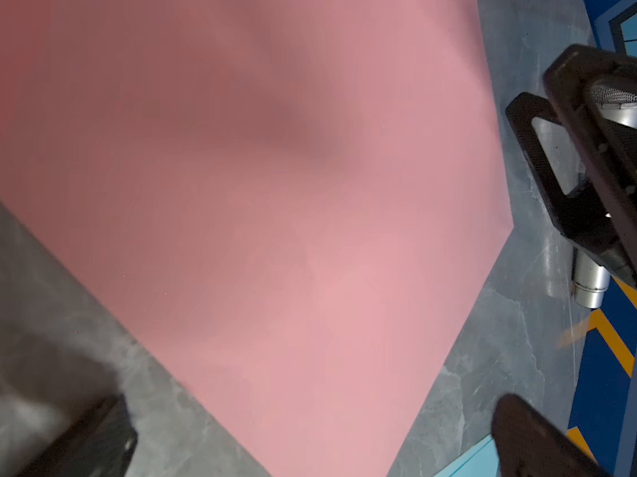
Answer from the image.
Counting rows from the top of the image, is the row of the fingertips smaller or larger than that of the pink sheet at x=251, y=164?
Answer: larger
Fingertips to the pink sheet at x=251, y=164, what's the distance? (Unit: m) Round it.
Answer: 0.07 meters
